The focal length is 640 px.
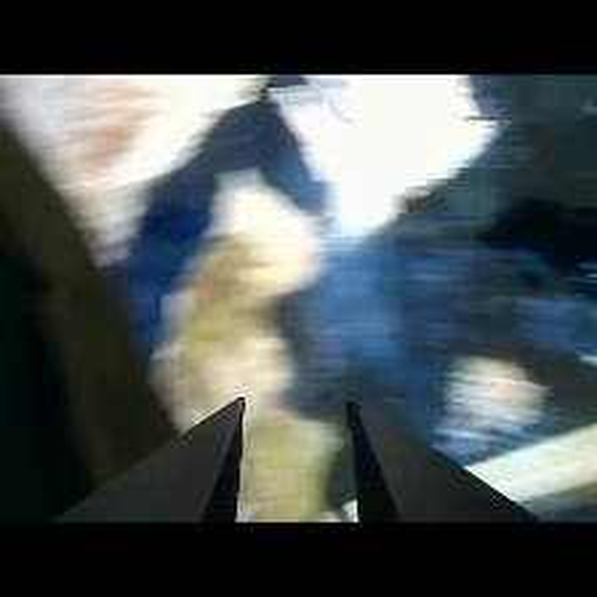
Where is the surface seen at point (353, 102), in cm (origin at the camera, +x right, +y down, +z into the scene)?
(3.1, -8.6, 26.8)

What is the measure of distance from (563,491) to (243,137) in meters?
0.21

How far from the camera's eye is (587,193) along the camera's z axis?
229mm

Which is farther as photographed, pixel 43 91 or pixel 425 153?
pixel 43 91

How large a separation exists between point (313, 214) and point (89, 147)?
0.464 ft

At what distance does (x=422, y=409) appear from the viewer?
28.9 centimetres

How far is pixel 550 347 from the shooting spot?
0.823 feet

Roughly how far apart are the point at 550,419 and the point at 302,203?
140 mm

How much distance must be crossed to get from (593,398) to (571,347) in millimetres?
22

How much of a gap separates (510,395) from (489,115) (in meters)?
0.11

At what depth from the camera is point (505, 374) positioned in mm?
264

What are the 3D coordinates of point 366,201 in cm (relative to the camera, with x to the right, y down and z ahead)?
(3.8, -4.6, 27.6)

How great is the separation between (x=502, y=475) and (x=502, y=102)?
0.15 metres

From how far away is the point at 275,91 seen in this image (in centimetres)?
28.5

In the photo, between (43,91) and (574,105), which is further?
(43,91)

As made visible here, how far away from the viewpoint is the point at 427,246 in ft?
0.88

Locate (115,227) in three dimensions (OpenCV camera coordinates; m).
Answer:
(-0.090, -0.045, 0.355)

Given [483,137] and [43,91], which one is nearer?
[483,137]

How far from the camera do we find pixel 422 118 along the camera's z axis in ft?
0.83

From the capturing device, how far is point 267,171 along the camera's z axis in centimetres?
29.8

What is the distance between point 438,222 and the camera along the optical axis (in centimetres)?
26.1
